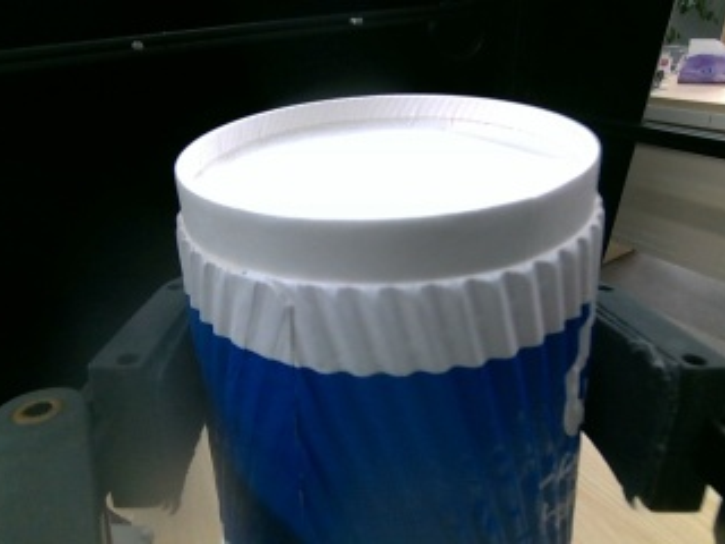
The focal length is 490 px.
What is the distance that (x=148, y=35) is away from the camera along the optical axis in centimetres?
101.6

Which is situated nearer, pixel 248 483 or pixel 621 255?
pixel 248 483

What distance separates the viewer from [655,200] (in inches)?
61.43

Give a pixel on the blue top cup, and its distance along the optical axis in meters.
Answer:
(393, 341), 0.056 meters

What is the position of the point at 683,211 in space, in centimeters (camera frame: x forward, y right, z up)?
(150.4, 95.3, 17.9)

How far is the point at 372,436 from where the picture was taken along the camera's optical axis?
0.06m

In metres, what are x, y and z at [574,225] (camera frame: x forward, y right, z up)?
(0.062, 0.026, 0.006)

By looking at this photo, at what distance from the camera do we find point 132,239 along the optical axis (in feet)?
3.88

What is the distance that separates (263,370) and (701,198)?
172.4 cm

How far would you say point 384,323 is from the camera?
5.6 cm

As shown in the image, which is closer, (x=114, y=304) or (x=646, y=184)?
(x=114, y=304)

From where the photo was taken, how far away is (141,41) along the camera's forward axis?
3.323ft

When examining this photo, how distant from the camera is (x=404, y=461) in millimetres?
61

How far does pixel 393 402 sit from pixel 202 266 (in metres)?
0.03

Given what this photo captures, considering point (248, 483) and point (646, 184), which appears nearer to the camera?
point (248, 483)

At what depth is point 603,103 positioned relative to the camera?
1.25m

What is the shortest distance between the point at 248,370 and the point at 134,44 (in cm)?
116.3

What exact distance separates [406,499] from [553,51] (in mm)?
1426
